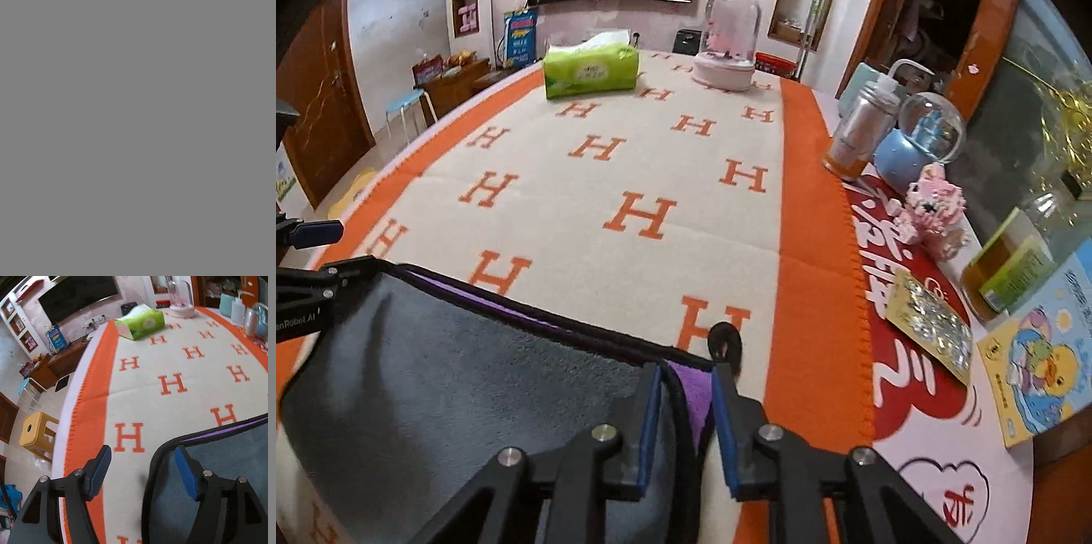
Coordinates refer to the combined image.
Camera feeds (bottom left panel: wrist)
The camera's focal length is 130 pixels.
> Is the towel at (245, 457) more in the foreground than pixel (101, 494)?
yes
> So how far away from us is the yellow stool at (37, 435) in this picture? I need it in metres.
0.721 m
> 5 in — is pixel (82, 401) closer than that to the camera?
no
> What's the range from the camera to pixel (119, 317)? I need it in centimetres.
148.6 cm
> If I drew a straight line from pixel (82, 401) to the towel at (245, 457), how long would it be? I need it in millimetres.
295 mm
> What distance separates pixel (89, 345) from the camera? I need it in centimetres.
41.4 cm
